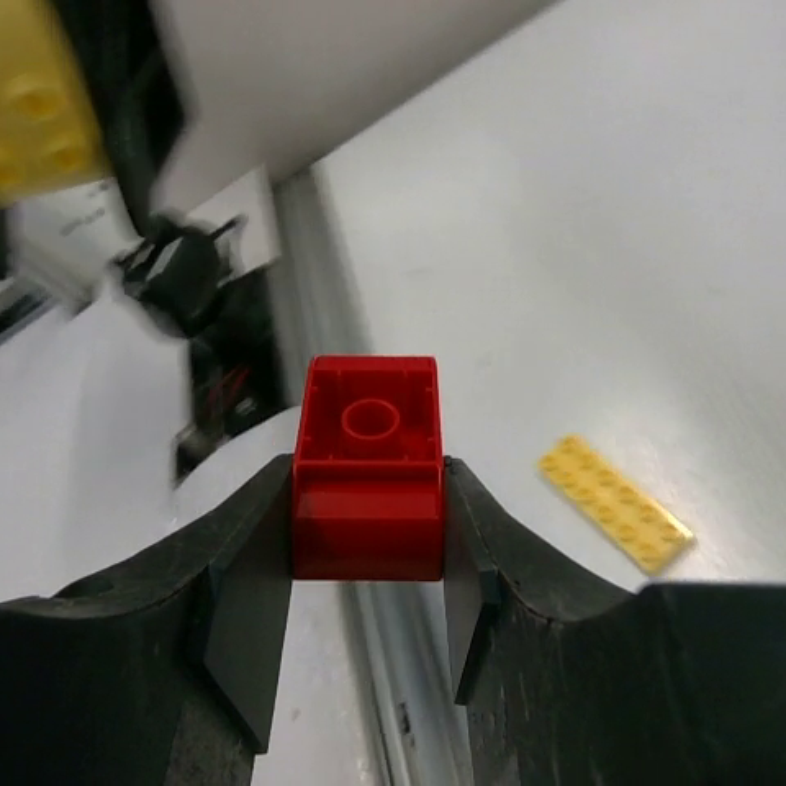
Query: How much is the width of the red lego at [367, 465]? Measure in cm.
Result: Around 3.1 centimetres across.
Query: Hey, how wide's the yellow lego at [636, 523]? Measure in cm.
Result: About 2.9 centimetres, judging by the image.
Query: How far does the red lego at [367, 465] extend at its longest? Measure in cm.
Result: around 5.0 centimetres
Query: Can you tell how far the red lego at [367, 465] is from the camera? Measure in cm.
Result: Approximately 13.4 centimetres.
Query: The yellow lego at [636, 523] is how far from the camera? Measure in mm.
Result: About 356 millimetres.
